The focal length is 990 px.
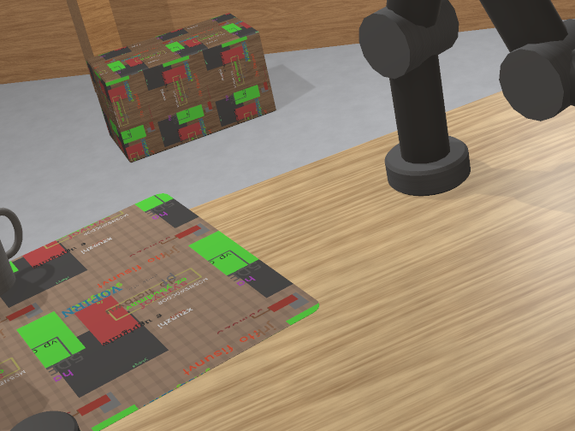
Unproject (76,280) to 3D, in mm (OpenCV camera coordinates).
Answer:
(-255, 78, 1198)

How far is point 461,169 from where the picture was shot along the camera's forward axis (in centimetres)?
120.3

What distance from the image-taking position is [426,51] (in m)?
1.127

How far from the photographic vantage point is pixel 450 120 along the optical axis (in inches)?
54.16

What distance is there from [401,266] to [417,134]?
0.611ft

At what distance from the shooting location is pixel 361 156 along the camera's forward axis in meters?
1.334

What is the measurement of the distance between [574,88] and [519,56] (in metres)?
0.064

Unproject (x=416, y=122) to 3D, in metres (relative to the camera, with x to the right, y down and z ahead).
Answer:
(0.154, -0.111, 1.179)

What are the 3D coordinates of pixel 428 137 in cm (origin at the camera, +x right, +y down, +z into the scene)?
(17.0, -9.4, 118.8)

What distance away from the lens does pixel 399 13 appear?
1107mm

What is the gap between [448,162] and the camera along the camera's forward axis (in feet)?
3.924

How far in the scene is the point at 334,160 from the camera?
1339 millimetres

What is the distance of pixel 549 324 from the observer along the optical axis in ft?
3.118

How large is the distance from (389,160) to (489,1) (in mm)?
279

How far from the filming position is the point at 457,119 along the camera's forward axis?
1.374 metres

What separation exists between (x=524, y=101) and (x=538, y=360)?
0.919 feet

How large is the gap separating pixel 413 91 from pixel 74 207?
1930 mm
